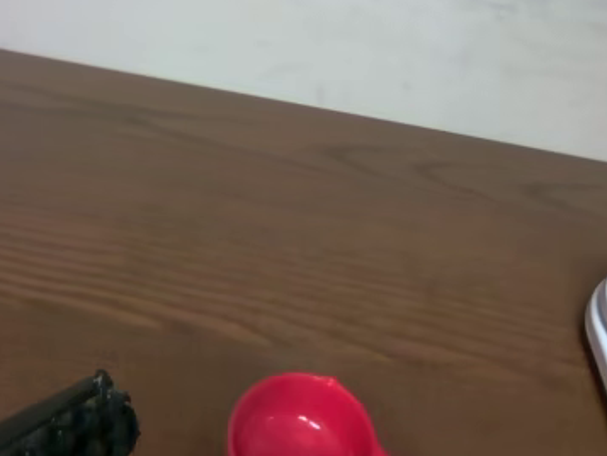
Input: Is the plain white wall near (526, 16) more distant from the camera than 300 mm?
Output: yep
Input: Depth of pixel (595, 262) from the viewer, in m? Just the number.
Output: 0.409
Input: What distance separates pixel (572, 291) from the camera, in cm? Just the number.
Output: 37.9
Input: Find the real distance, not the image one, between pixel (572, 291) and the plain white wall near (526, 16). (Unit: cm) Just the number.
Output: 30.2
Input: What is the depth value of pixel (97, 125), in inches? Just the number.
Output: 20.1
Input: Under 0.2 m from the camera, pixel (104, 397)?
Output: yep
